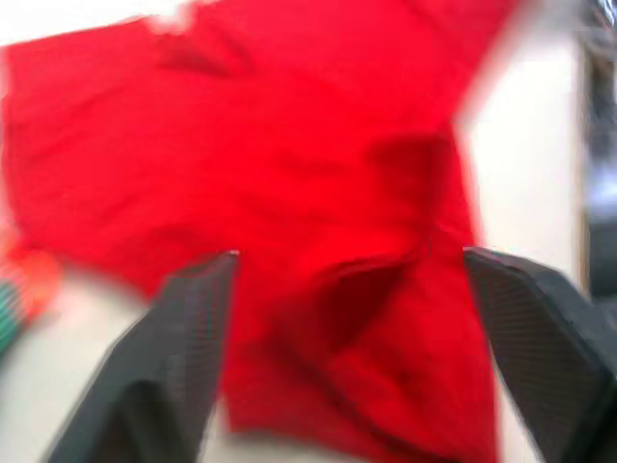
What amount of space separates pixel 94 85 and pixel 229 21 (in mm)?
126

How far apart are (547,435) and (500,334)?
2.1 centimetres

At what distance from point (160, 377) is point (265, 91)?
0.788 ft

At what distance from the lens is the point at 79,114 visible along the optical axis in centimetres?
26.3

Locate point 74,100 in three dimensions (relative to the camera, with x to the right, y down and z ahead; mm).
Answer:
(-170, -94, 275)

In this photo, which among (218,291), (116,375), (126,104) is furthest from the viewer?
(126,104)

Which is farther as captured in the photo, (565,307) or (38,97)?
(38,97)

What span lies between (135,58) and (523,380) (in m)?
0.338

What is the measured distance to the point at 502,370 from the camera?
8.1cm

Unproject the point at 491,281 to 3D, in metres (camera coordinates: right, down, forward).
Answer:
(0.042, 0.012, 0.086)

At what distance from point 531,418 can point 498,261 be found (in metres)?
0.031

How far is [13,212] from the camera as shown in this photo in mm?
200

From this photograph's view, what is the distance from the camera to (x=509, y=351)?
0.257 ft

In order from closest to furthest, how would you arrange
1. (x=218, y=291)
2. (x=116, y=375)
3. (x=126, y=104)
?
(x=116, y=375) < (x=218, y=291) < (x=126, y=104)

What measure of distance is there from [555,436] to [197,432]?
0.063 metres

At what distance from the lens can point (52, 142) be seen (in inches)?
9.65

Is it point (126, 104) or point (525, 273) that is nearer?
point (525, 273)

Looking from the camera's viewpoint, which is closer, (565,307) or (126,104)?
(565,307)

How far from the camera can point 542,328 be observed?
0.067 metres

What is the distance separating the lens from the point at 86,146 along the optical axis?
0.784 ft

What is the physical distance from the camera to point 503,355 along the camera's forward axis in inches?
3.18

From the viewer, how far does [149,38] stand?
0.323 meters

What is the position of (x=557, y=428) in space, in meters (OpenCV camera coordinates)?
(0.043, 0.034, 0.064)
